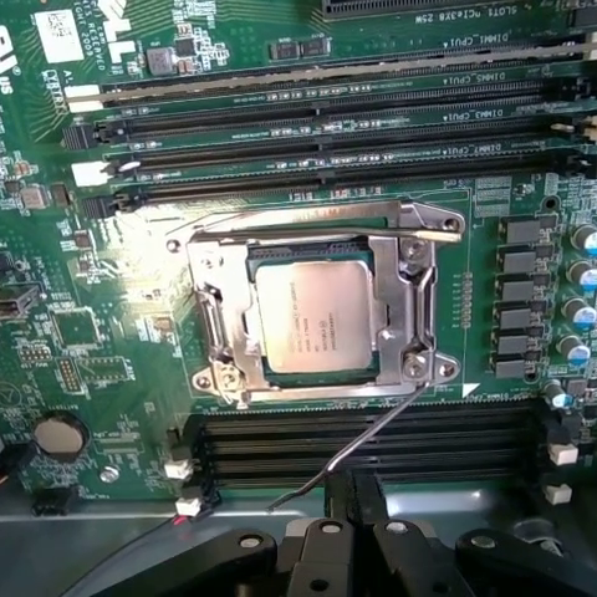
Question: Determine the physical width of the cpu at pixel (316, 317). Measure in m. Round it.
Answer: 0.04 m

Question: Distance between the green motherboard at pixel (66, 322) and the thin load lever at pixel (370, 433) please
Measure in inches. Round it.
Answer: 5 in

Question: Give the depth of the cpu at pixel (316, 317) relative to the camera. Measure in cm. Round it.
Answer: 17 cm

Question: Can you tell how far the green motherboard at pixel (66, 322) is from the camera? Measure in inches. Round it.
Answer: 7 in

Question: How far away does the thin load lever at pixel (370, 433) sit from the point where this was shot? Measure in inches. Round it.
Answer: 8 in

